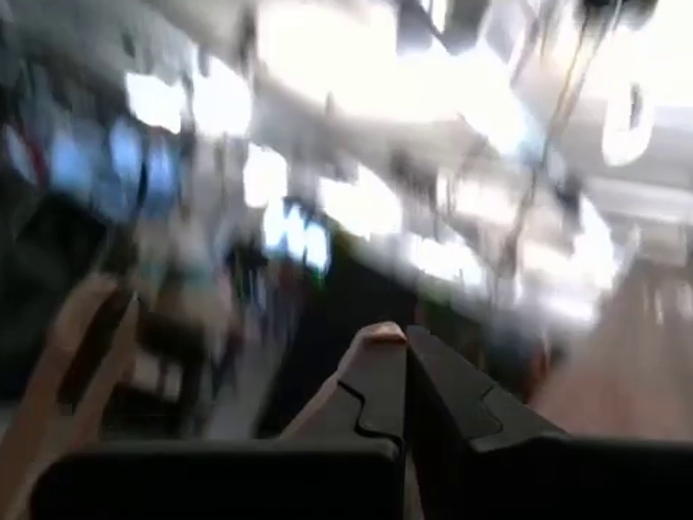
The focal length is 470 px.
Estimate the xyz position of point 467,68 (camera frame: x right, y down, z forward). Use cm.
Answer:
(65.6, -104.1, 254.7)

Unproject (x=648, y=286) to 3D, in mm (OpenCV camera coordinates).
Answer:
(578, 51, 884)

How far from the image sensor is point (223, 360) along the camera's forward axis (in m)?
3.164

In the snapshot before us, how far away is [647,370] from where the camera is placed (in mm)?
814

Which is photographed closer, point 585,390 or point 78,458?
point 78,458

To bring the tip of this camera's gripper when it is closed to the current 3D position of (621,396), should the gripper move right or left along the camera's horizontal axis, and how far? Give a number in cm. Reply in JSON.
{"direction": "right", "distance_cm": 47.4}

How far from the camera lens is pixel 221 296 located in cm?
305.4

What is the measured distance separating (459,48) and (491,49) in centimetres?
17.1

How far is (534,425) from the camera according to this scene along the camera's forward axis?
0.061 metres

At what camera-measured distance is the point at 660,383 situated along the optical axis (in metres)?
0.794

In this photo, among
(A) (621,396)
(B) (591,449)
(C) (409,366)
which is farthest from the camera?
(A) (621,396)

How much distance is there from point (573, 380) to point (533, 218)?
3081 mm

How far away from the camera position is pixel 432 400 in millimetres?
75

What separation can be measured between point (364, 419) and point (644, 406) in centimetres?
91.8

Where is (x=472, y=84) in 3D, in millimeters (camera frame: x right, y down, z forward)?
(708, -984, 2625)

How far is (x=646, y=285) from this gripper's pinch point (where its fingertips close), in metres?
0.961

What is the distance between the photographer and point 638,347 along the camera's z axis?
0.841m

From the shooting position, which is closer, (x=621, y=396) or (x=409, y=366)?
(x=409, y=366)

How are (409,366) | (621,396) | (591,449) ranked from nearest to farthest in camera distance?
1. (591,449)
2. (409,366)
3. (621,396)

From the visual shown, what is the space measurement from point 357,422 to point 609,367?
94.1 cm

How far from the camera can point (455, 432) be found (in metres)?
0.063

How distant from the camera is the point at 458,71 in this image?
8.468 feet

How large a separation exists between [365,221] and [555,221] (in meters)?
1.561

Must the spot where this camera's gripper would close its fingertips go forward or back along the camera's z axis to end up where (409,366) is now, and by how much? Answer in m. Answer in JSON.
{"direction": "back", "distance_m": 0.023}

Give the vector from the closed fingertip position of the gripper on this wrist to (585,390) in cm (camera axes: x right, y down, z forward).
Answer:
(42.9, 22.2, 74.5)

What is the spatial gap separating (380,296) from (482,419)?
3.546 m

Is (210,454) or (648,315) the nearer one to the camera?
(210,454)
